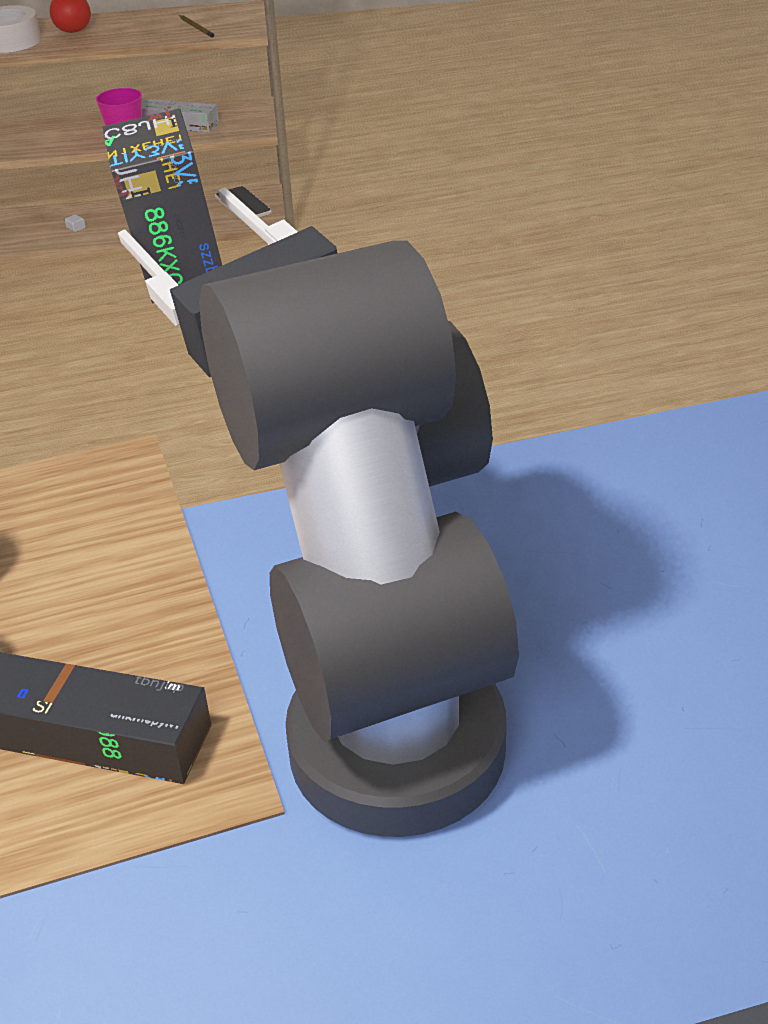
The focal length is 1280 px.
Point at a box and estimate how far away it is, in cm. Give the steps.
Position in the image: (163, 194)
Endpoints: (123, 210), (202, 189)
Apparent size = sqrt((202 - 123)^2 + (210 - 189)^2) = 82 px
Real size ≈ 6.2 cm
Depth = focal length * real size / apparent size = 1280 * 6.2 / 82 = 96.8 cm
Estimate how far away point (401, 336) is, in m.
0.651
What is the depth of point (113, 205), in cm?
273.1
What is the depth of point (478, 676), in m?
0.696
